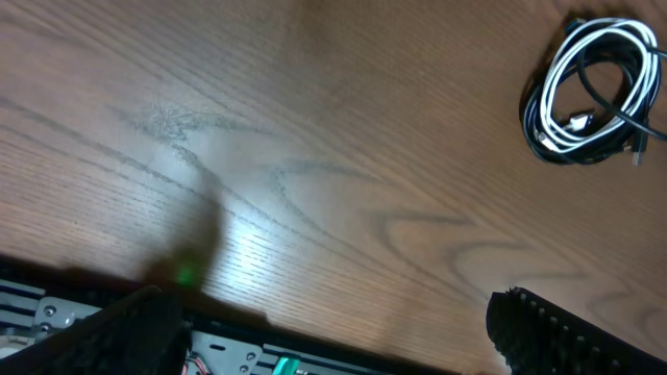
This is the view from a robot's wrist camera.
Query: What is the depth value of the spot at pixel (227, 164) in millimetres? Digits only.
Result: 286
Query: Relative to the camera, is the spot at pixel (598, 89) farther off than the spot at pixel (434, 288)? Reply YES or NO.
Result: NO.
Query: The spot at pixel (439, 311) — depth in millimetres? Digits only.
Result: 400
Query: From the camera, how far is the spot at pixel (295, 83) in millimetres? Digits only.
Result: 267
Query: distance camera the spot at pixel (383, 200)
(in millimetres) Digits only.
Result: 324
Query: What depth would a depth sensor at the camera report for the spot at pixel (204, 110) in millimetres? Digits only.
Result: 265
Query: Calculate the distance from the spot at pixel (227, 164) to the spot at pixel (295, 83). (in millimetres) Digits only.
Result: 88
